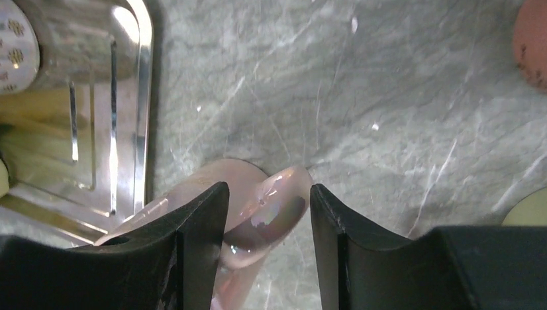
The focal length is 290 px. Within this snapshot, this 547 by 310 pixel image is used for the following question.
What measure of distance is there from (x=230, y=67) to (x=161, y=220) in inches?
5.73

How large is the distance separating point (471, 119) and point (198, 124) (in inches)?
7.63

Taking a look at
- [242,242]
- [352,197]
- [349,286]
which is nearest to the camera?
[349,286]

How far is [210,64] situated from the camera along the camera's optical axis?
215 millimetres

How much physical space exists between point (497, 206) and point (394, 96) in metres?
0.103

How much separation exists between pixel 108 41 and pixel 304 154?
18.2 cm

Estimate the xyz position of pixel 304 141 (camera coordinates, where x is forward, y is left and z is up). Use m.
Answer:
(0.213, -0.023, 0.010)

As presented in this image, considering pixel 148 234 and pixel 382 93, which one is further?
pixel 382 93

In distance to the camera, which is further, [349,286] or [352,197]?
[352,197]

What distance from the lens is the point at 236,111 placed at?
0.726 feet

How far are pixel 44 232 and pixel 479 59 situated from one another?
0.447 m

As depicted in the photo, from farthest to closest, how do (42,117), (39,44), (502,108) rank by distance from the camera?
(42,117) > (39,44) > (502,108)

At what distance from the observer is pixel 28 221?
1.082 ft

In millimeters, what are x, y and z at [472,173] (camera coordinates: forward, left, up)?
(187, -133, -12)

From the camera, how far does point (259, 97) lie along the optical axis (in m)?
0.212

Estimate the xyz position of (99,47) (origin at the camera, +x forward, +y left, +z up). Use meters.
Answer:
(0.236, 0.143, 0.088)

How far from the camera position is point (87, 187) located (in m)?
0.292

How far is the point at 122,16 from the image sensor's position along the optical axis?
0.222 meters

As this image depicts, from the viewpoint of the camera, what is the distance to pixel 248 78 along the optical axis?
0.210 metres

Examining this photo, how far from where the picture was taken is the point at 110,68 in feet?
0.786

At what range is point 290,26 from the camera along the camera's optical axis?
191 millimetres

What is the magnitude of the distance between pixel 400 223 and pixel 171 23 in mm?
227

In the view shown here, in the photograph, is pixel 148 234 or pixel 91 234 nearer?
pixel 148 234
